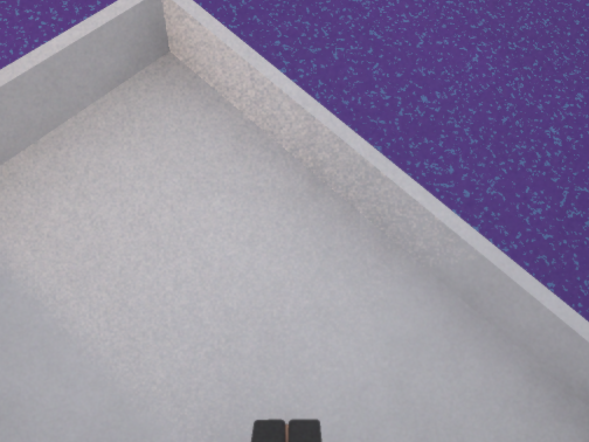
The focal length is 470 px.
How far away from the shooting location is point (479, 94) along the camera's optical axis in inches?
9.41

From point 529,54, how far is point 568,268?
12.3 cm

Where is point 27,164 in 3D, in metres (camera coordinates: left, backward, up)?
(0.108, -0.189, 0.023)

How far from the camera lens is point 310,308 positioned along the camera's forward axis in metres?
0.181

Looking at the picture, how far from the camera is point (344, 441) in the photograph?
0.164 meters

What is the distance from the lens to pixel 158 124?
8.03 inches

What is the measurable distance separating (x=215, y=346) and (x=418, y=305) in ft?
0.266

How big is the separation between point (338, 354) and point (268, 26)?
165 millimetres

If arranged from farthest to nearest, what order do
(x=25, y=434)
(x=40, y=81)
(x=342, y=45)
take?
(x=342, y=45)
(x=40, y=81)
(x=25, y=434)

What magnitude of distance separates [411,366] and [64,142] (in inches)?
6.56

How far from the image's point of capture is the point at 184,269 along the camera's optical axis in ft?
0.591

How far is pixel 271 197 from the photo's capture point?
197mm

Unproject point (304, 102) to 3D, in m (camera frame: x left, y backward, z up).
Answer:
(-0.004, -0.177, 0.045)

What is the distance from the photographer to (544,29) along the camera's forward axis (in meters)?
0.264

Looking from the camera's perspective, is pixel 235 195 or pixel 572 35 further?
pixel 572 35

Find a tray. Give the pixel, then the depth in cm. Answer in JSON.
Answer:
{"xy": [246, 263], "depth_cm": 18.4}

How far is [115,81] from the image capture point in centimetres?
20.5

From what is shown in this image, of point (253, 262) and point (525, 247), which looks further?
point (525, 247)
